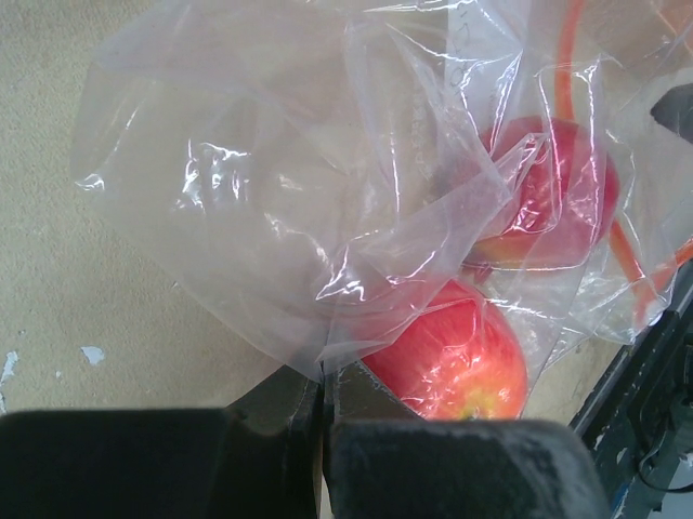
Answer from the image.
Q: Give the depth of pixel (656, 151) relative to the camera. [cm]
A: 38.8 cm from the camera.
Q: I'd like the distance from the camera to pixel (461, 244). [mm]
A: Somewhere near 203 mm.
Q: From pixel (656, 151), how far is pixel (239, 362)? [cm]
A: Somewhere around 42.1 cm.
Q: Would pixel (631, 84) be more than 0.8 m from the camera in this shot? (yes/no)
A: no
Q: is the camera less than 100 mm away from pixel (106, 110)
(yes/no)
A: no
